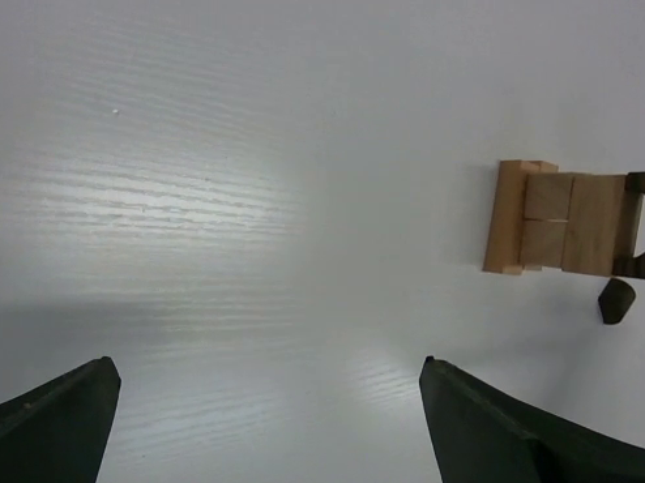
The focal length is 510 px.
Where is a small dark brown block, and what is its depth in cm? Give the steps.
Location: (616, 299)
Opposite edges: (600, 294), (627, 310)
Size in the image = sqrt((627 - 600)**2 + (310 - 294)**2) = 31 px
Real size ~ 2.9 cm
Distance = focal length * real size / size in the image = 510 * 2.9 / 31 = 47.7 cm
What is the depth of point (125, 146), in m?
0.197
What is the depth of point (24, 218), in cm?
18.0
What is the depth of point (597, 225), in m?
0.304
